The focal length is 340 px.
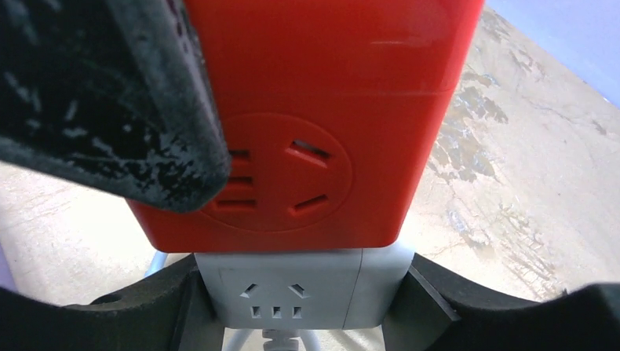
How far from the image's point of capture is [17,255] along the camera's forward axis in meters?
0.203

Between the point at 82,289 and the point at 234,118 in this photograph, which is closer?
the point at 234,118

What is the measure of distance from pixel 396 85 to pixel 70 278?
9.28 inches

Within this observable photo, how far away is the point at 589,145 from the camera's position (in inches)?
16.01

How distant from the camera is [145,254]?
8.78 inches

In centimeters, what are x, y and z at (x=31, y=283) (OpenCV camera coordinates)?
(-16.5, 6.4, 19.8)

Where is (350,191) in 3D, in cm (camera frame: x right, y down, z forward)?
(0.7, 0.3, 6.2)

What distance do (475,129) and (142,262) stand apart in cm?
33.7

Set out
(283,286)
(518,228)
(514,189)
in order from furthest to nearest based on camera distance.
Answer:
(514,189) → (518,228) → (283,286)

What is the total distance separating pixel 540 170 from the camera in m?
0.363

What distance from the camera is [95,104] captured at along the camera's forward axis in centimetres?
3.5

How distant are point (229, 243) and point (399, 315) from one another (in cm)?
6.0

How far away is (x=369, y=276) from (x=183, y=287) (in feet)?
0.157

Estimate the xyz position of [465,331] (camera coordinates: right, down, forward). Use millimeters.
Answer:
(28, 28, 61)

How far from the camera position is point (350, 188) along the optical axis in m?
0.062

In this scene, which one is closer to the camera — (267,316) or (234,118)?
(234,118)

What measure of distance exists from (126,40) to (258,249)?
0.051 meters

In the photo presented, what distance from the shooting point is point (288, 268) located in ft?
0.285

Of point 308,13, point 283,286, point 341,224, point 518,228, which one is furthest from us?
point 518,228

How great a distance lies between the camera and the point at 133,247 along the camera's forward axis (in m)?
0.222

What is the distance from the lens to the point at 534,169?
361 mm

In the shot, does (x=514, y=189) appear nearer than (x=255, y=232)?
No

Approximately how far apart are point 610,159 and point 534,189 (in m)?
0.148
